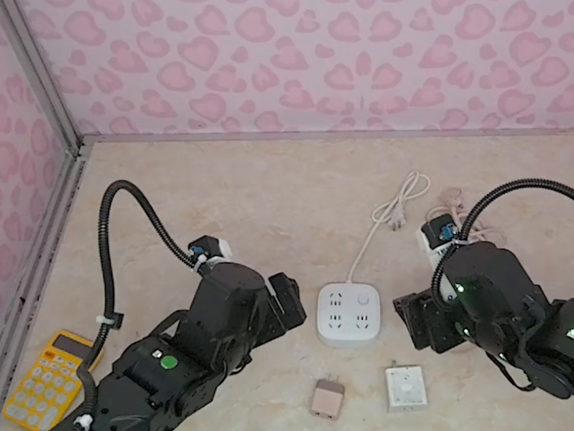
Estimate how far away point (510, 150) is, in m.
1.216
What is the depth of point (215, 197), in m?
1.144
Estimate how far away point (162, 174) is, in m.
1.187
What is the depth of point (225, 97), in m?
1.199
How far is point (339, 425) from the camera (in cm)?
86.9
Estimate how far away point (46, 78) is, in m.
1.131
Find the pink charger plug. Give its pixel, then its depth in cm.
(328, 393), 88.1 cm
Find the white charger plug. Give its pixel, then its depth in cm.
(406, 384), 87.6 cm
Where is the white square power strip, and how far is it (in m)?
(348, 313), 0.951 m
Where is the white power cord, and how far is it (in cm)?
(385, 212), 109.4 cm
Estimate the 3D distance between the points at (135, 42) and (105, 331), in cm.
62.5
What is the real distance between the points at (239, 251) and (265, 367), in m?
0.220
